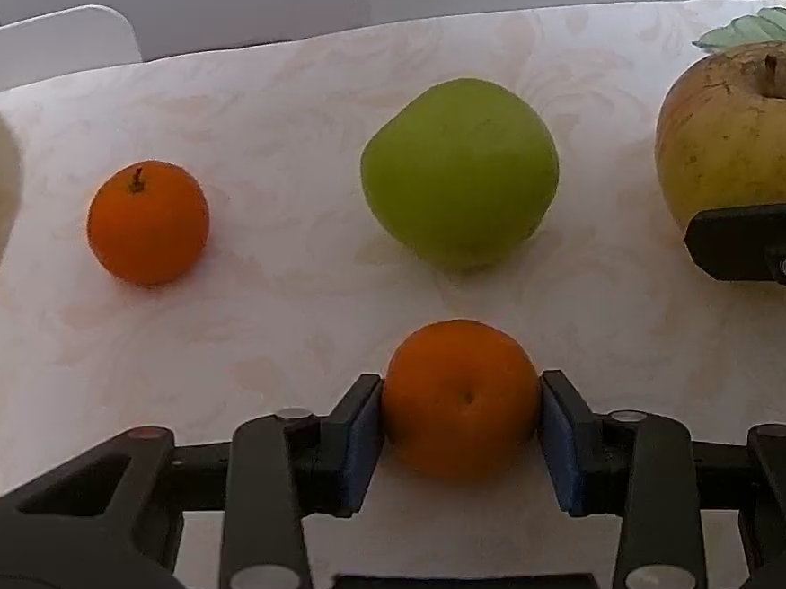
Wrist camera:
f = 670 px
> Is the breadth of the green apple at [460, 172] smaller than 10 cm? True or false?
True.
